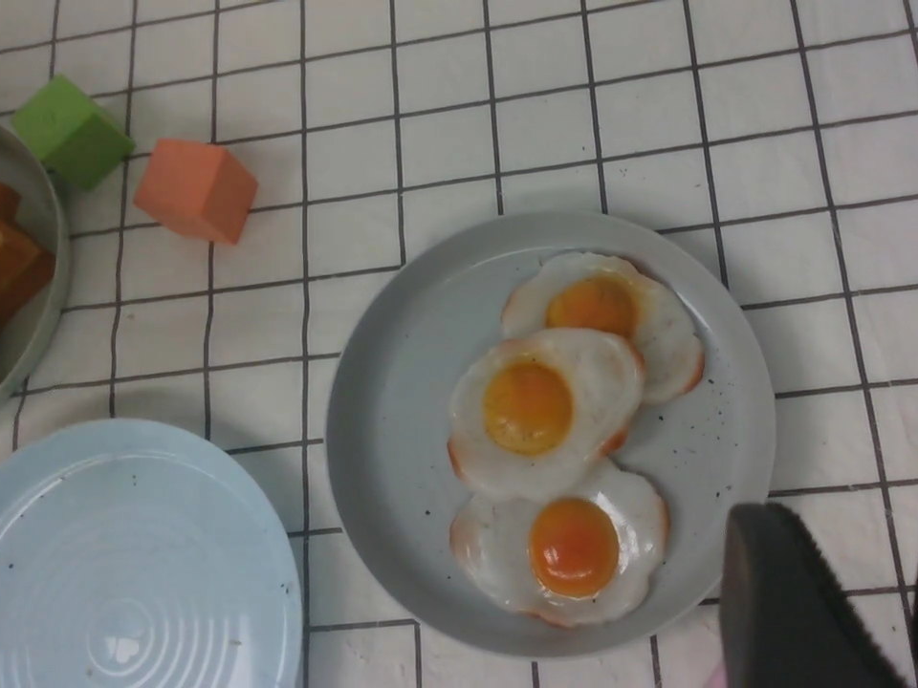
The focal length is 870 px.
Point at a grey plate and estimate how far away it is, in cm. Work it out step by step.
Position in the image: (701, 445)
Edge pixels: (326, 435), (774, 435)
Size in pixels = 774 - 326 = 448 px
True size ≈ 18.6 cm
Distance from the camera = focal length × true size / size in pixels = 870 × 18.6 / 448 = 36.1 cm
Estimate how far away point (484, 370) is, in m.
0.37
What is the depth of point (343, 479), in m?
0.37
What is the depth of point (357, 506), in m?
0.37
